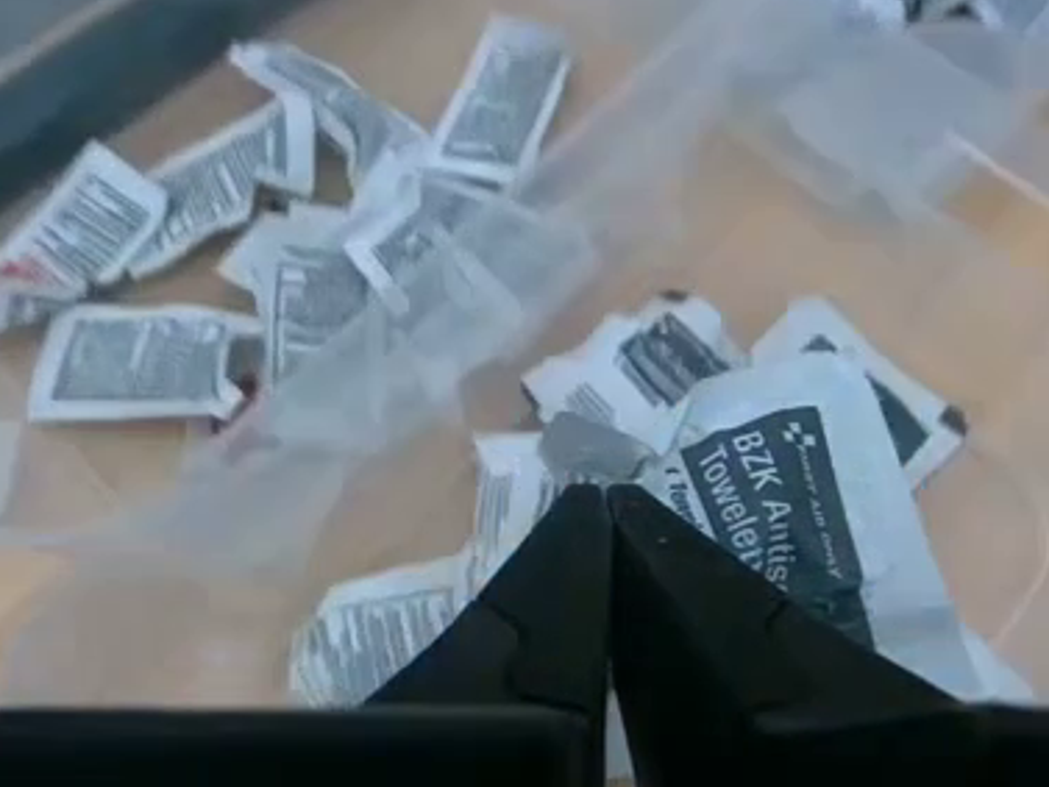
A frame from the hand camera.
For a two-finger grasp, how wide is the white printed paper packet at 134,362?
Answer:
28 mm
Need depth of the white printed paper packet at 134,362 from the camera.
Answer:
221 mm
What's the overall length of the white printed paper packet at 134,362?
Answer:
49 mm
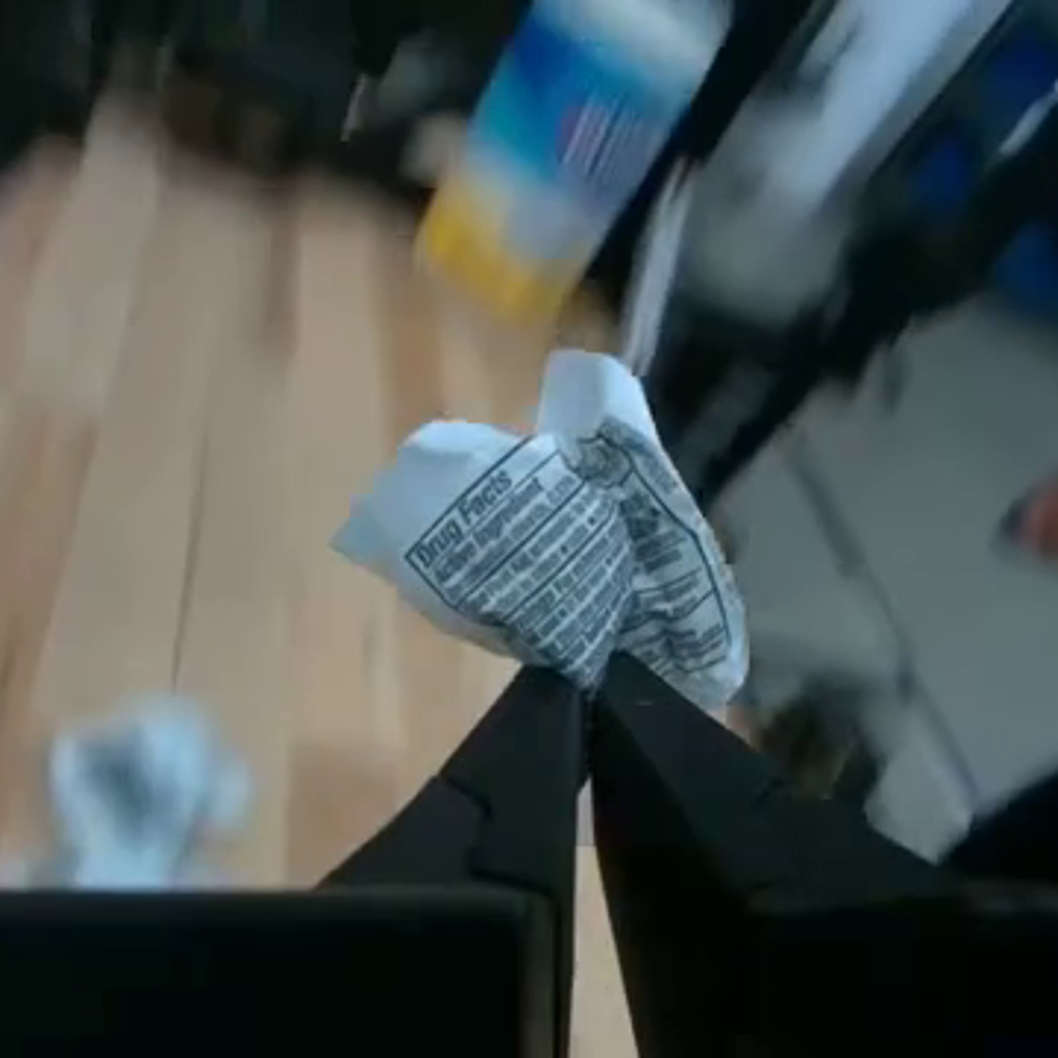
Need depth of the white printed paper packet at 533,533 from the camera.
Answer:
107 mm
